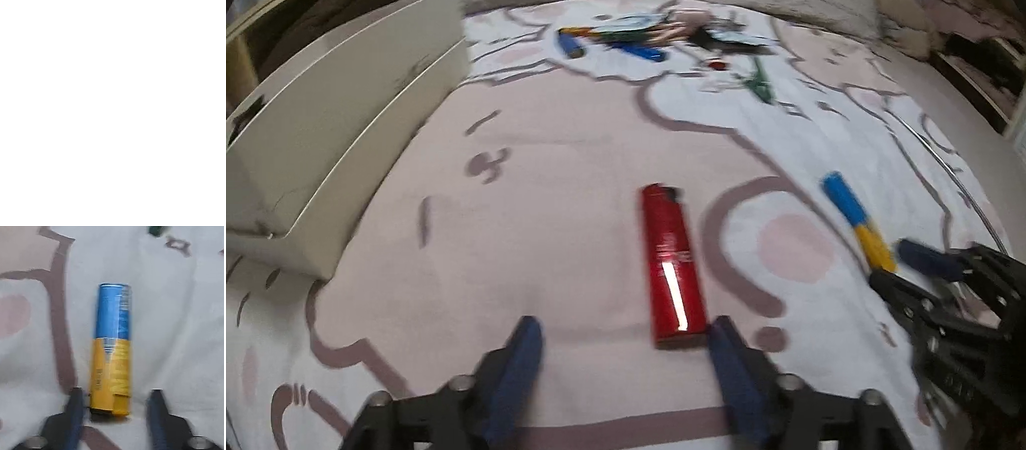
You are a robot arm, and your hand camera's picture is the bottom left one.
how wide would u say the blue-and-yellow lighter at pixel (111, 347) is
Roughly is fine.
approximately 2 cm
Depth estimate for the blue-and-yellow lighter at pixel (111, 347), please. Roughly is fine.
approximately 12 cm
